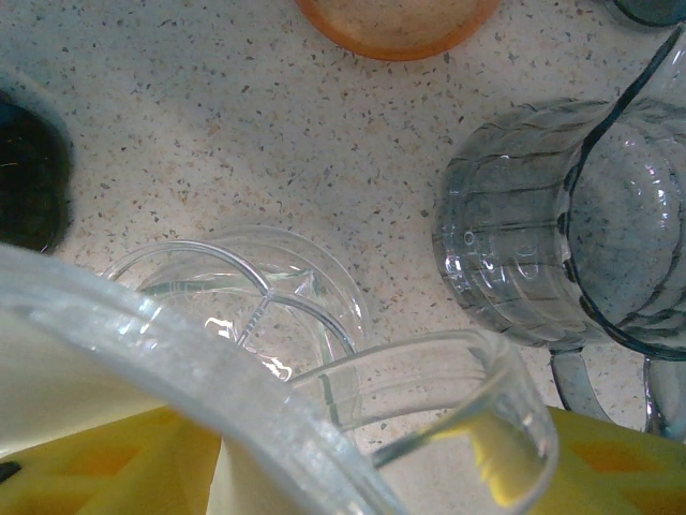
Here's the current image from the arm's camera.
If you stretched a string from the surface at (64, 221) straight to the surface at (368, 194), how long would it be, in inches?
Roughly 5.8 inches.
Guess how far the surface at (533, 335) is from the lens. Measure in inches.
6.6 inches, roughly.
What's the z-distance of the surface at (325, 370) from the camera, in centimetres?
It's 20.1 centimetres away.
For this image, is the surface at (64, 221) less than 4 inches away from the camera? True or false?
false
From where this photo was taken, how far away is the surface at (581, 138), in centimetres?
About 11.4 centimetres from the camera.
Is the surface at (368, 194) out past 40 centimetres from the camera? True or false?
false
